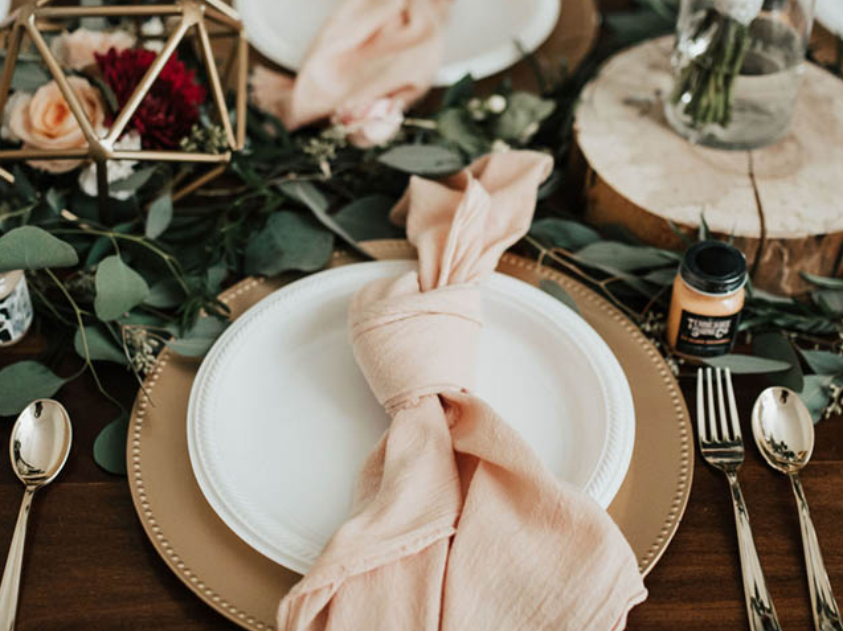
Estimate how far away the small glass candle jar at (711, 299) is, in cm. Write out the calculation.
Edges: (716, 240), (698, 359)
Physical size ≈ 9.5 cm
Apparent size = √((716 - 698)² + (359 - 240)²) = 120 px
Focal length ≈ 1210 px
Distance = focal length · physical size / apparent size = 1210 · 9.5 / 120 = 95.8 cm
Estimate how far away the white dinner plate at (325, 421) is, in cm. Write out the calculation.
Edges: (188, 455), (619, 362)
Physical size ≈ 33.6 cm
Apparent size = √((619 - 188)² + (455 - 362)²) = 441 px
Distance = focal length · physical size / apparent size = 1210 · 33.6 / 441 = 92.2 cm
